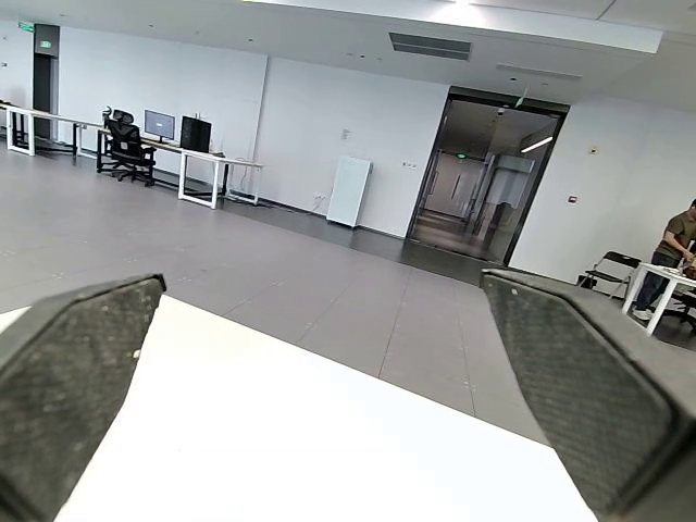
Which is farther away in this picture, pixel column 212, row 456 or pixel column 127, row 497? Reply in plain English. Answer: My answer is pixel column 212, row 456.
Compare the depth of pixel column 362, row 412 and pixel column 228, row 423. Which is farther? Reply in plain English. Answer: Pixel column 362, row 412 is further away.
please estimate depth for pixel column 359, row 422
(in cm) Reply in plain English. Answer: Maybe 38.3 centimetres.
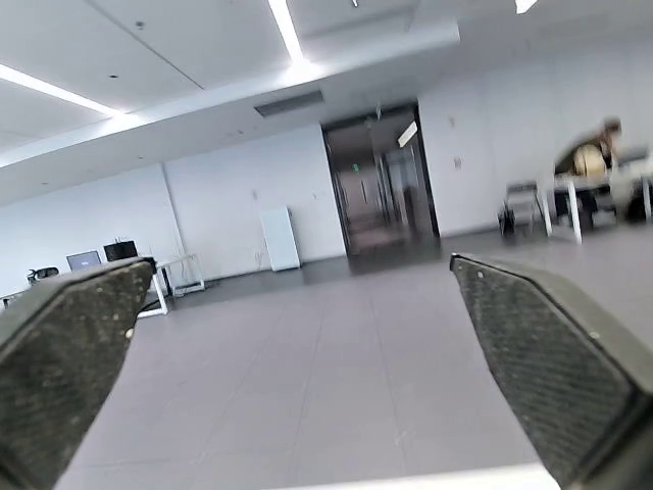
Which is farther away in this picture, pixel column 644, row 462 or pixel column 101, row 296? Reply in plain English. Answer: My answer is pixel column 101, row 296.
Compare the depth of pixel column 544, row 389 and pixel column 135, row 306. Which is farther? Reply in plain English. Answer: Pixel column 135, row 306 is further away.
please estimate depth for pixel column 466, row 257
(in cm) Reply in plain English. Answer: Maybe 9.0 centimetres.
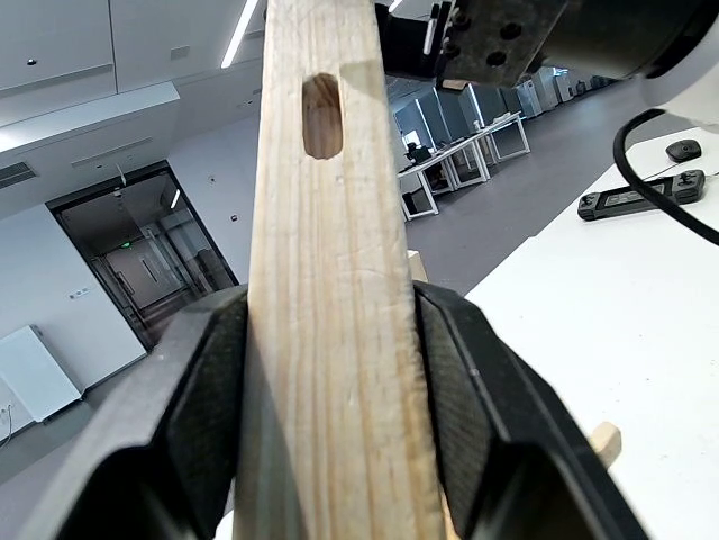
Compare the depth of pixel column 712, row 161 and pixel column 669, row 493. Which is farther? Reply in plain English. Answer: Pixel column 712, row 161 is further away.
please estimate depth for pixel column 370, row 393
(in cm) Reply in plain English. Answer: Maybe 7.2 centimetres.
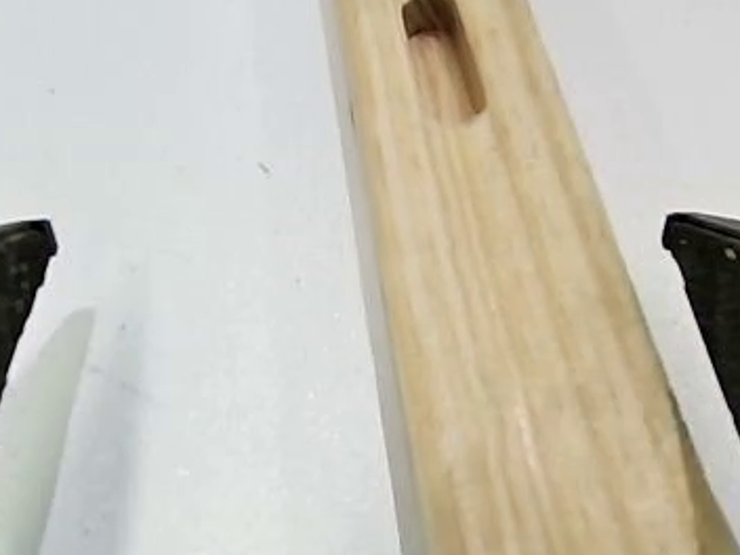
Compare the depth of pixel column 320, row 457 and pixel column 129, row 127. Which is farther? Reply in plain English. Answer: Pixel column 129, row 127 is further away.
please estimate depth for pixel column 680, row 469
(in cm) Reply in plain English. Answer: Maybe 8.3 centimetres.
